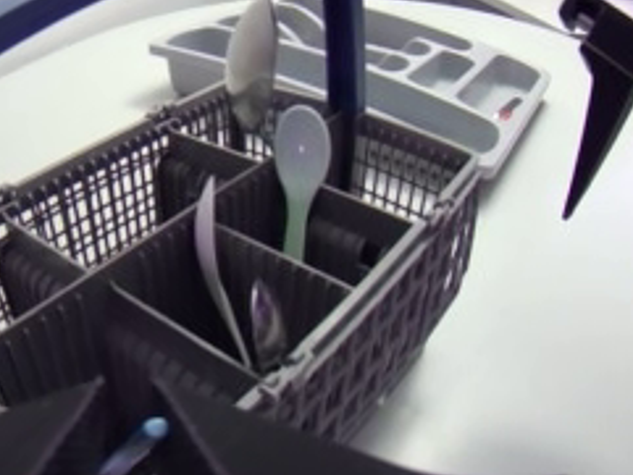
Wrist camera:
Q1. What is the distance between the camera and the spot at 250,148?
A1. About 0.339 m from the camera.

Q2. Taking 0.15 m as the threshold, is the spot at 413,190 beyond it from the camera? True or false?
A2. true

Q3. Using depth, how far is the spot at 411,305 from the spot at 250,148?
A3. Best guess: 0.147 m.

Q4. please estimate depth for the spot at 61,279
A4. I'd say 0.206 m.

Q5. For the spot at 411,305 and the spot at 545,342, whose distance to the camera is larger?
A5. That would be the spot at 545,342.

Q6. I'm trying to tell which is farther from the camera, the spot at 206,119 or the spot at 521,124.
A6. The spot at 521,124 is the more distant one.

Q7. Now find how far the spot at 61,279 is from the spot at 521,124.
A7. Estimated: 0.437 m.

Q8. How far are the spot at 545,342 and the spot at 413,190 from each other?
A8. Approximately 0.134 m.

